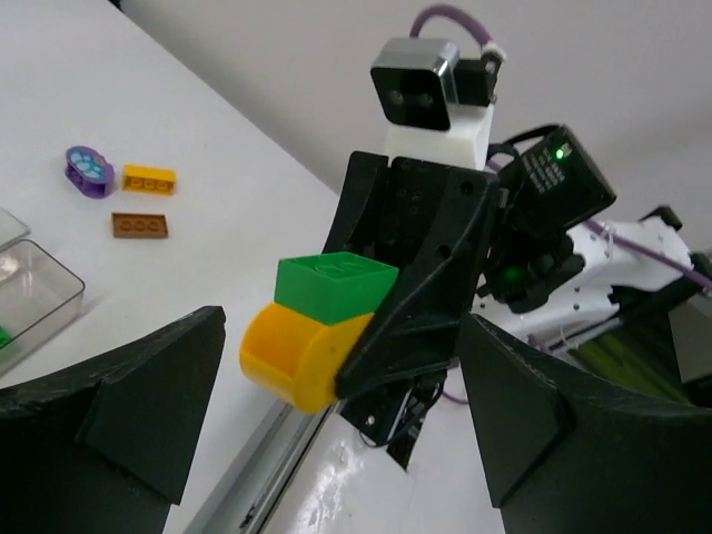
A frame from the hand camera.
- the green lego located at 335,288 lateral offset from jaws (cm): left: 0.2
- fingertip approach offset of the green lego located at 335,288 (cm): 1.9
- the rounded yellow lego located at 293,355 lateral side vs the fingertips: left
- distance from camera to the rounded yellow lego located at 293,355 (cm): 16.7
